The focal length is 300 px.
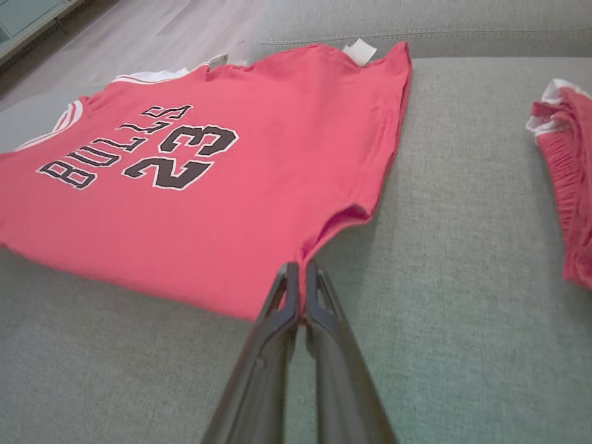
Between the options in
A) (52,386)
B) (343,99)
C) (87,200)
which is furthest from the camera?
(343,99)

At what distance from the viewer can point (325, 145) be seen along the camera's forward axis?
0.24m

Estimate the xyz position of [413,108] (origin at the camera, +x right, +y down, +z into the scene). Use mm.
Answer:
(101, -97, 266)

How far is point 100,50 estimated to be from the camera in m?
1.69

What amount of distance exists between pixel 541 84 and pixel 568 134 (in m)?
0.13

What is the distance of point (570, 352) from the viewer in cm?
13.9

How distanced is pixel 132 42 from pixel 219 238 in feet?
6.24

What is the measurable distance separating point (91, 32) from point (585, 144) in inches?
99.42

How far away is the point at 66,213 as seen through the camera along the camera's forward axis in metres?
0.24

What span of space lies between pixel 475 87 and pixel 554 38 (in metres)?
0.24

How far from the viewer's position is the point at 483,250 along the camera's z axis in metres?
0.18

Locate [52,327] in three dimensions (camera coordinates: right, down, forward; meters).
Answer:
(-0.176, 0.076, 0.211)

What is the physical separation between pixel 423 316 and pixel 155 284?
156mm

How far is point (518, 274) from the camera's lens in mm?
164

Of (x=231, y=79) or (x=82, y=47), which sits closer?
(x=231, y=79)

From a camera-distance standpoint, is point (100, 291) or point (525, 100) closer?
point (100, 291)

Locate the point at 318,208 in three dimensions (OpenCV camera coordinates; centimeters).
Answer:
(1.5, -0.9, 19.6)

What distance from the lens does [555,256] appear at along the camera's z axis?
0.544ft

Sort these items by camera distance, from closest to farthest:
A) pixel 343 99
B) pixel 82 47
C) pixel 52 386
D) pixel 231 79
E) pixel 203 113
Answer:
pixel 52 386 → pixel 343 99 → pixel 203 113 → pixel 231 79 → pixel 82 47

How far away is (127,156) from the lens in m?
0.29

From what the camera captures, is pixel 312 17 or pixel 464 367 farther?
pixel 312 17

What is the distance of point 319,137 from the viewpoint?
0.831 ft

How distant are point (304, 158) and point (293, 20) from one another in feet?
1.27
